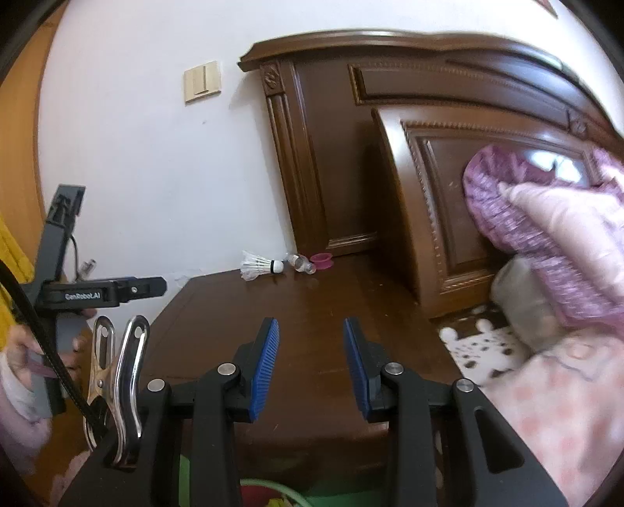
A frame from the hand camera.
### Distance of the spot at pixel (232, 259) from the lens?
It's about 53.3cm away.

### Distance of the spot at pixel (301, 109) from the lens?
It's about 37.7cm away.

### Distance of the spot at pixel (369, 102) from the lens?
It's about 37.7cm away.

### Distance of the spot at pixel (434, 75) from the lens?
It's about 33.6cm away.

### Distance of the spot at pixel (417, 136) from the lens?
It's about 31.7cm away.

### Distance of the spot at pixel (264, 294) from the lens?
It's about 40.6cm away.

